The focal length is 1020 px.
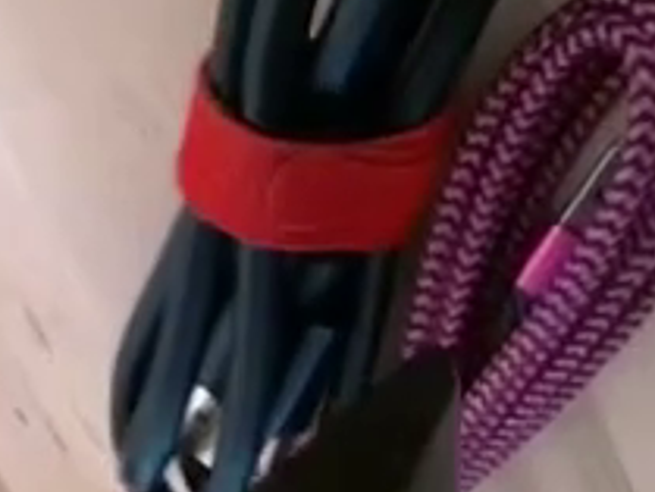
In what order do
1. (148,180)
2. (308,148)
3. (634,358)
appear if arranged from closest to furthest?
1. (308,148)
2. (634,358)
3. (148,180)

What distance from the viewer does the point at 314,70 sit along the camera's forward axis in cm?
10.9

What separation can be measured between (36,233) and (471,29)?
8.7 cm

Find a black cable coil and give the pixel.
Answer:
[330,57]

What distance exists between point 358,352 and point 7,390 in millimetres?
84

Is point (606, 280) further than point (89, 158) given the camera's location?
No

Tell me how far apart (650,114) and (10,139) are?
9.9 cm

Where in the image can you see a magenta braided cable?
(587, 230)

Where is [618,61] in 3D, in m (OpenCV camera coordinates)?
(0.032, -0.020, 0.107)

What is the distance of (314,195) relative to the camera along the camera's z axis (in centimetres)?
11.1

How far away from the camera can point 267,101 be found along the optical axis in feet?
0.357

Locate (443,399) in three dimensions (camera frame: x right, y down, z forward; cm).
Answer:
(1.1, 1.4, 9.2)

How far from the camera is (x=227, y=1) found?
0.110 m

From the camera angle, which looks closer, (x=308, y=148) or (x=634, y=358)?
(x=308, y=148)

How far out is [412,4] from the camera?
10.4cm

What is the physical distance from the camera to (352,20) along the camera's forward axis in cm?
10.5

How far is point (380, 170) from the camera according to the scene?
0.111 m

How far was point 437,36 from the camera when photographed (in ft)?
0.348

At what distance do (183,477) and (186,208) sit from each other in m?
0.040

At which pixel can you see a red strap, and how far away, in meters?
(305, 164), 0.109 meters
